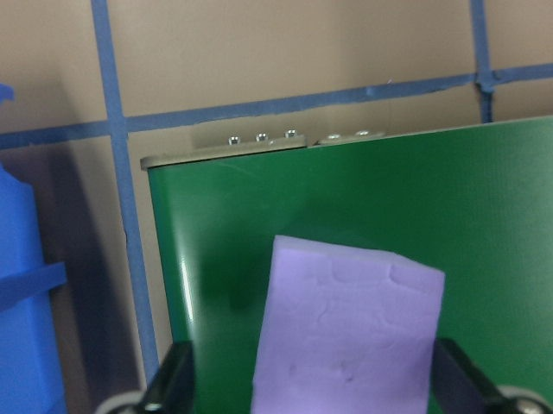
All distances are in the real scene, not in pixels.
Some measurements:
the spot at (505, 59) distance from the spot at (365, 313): 22.0 centimeters
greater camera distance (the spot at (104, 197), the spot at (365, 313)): the spot at (104, 197)
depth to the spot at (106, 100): 25.8 centimeters
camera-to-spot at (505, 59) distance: 26.7 centimeters
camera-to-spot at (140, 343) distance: 26.5 centimeters
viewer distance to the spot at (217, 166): 19.4 centimeters
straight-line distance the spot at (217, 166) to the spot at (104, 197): 10.8 centimeters
